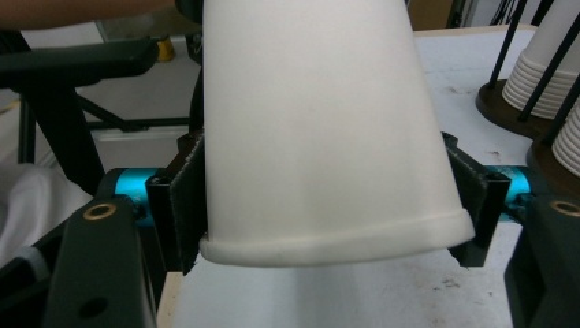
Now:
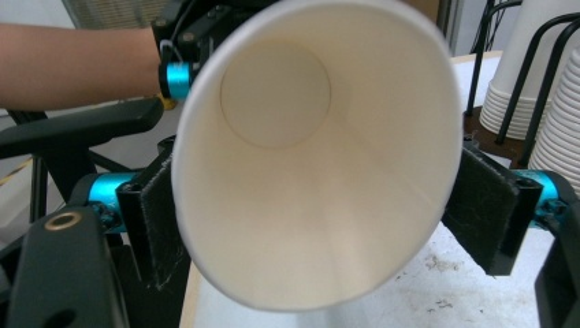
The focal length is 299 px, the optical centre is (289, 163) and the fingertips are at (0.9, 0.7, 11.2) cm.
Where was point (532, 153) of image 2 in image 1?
[559, 134]
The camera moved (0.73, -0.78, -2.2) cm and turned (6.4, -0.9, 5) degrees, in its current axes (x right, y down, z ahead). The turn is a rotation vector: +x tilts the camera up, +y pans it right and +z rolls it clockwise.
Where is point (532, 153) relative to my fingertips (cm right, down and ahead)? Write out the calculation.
Match in image 1: (559, 134)
Lens distortion: small
Corrected for the turn = (559, 134) rotated by (-6.4, 0.9, -5) degrees = (563, 144)
Shift in x = 563 - 532 = 31 px
Pixels from centre = 563 - 289 = 274 px
Depth = (focal length · move right - pixels from centre · move ahead) / shift = (299 · 0.73 - 274 · (-2.2)) / 31 = (218.27 - (-602.8)) / 31 = 821.07 / 31 = 26.5 cm
Right of the camera ≈ 21.8 cm
Down from the camera ≈ -0.9 cm
Offset = (right, down, depth) - fingertips = (21.8, -0.9, 26.5) - (0.9, 0.7, 11.2) = (20.9, -1.6, 15.3) cm
Between the fingers? no
